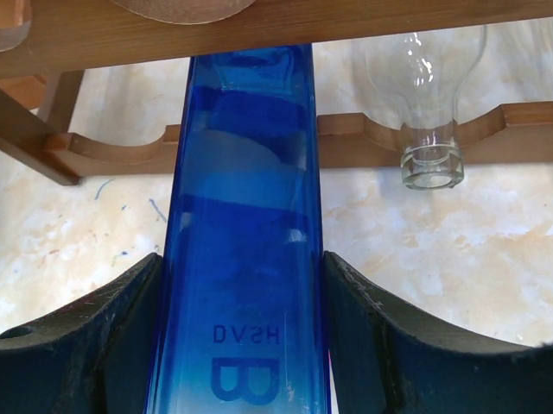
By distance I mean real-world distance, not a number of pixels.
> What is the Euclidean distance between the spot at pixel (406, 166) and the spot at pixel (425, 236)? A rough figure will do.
48mm
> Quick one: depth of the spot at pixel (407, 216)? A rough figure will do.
235mm
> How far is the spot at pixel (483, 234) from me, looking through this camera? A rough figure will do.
224mm
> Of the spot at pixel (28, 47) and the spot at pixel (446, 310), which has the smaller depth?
the spot at pixel (28, 47)
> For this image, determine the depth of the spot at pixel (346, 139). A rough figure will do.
220mm
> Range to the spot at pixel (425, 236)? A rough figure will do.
229mm
